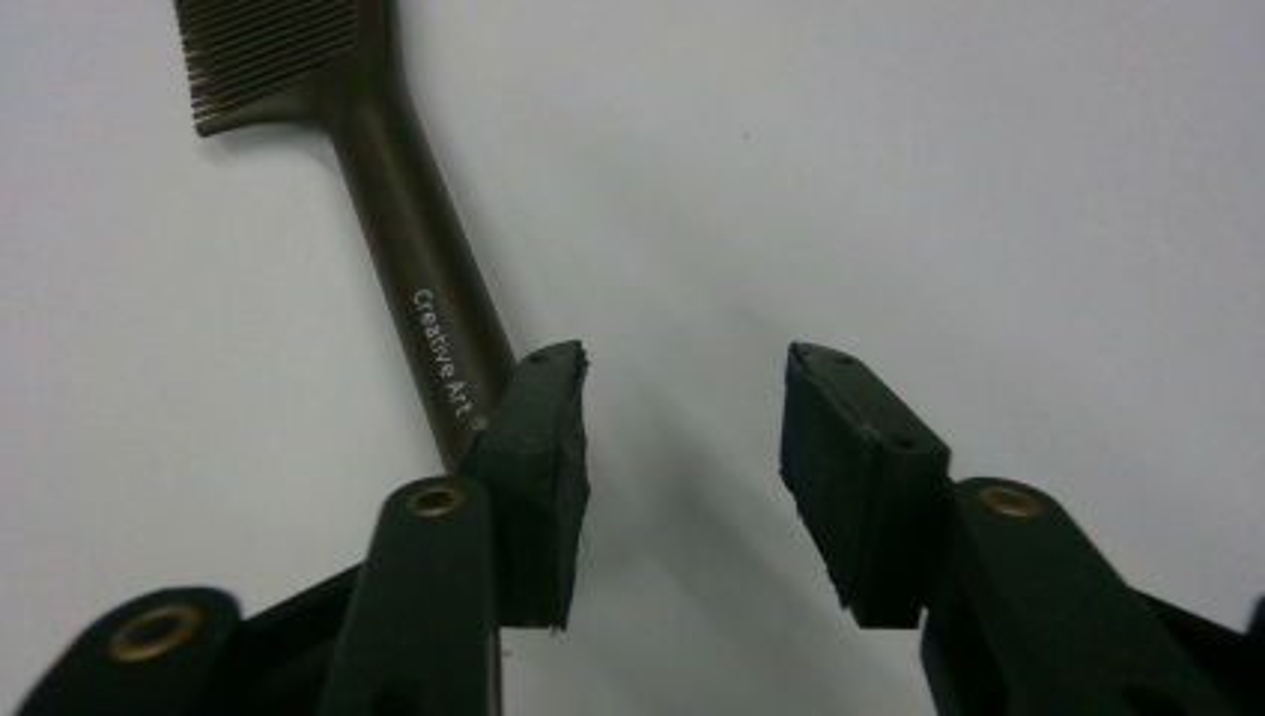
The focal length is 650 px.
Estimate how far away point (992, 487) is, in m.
0.071
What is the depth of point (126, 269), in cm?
13.4
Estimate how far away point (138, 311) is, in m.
0.132
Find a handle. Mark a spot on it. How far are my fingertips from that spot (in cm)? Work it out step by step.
Where the fingertips would meet: at (682, 395), depth ≈ 11.2 cm
Handle: at (457, 353), depth ≈ 10.8 cm
Forward = object depth − fingertip depth = 10.8 − 11.2 = -0.4 cm
Right of the fingertips ≈ -3.8 cm
Down from the fingertips ≈ -0.7 cm
Distance = √(forward² + right² + down²) = √((-0.4)² + (-3.8)² + (-0.7)²) = 3.9 cm
